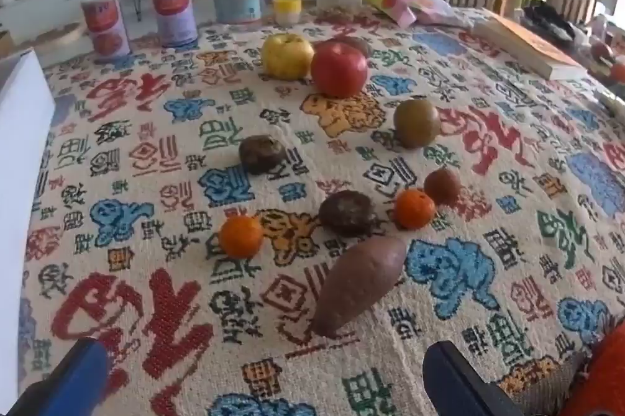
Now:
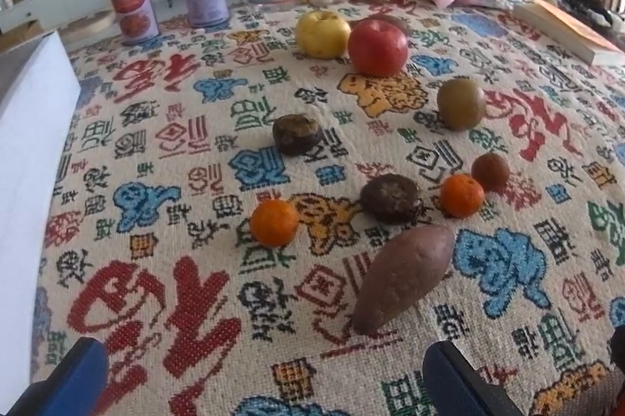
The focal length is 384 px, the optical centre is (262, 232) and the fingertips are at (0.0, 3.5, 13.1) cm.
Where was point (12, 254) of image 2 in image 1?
out of view
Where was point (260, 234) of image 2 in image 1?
[228, 247]
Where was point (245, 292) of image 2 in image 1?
[215, 300]
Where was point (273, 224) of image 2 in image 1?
[240, 238]
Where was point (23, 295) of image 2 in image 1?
[9, 305]
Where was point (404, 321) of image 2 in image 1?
[360, 323]
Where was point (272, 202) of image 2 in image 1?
[238, 218]
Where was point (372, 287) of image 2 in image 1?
[330, 294]
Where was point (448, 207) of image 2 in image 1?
[401, 219]
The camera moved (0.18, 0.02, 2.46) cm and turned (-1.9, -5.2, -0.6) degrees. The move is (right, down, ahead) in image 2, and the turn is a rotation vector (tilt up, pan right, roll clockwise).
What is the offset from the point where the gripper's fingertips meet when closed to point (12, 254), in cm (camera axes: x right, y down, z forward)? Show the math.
Match in image 1: out of view, so can't triangulate
Estimated depth ≈ 23.5 cm
Right of the camera ≈ -18.1 cm
Down from the camera ≈ 1.6 cm
Offset = (right, down, depth) − fingertips = (-18.1, 1.6, 23.5) − (0.0, 3.5, 13.1) = (-18.1, -1.9, 10.4) cm
Would closing now pinch that exact spot? no
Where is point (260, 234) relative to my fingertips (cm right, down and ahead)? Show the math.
Match in image 1: (228, 247)
Lens distortion: small
Without the rotation = (228, 247) rotated by (1.9, 5.2, 0.6) degrees = (263, 234)
Shift in x = 263 − 260 = 3 px, too small to triangulate
Estimated depth ≈ 25.0 cm
Right of the camera = (x − centre x) × depth / focal length = (260 − 262) × 25.0 / 384 = -0.1 cm
Down from the camera = (y − centre y) × depth / focal length = (234 − 232) × 25.0 / 384 = 0.1 cm
Offset = (right, down, depth) − fingertips = (-0.1, 0.1, 25.0) − (0.0, 3.5, 13.1) = (-0.1, -3.4, 11.9) cm
Would closing now pinch that exact spot? no
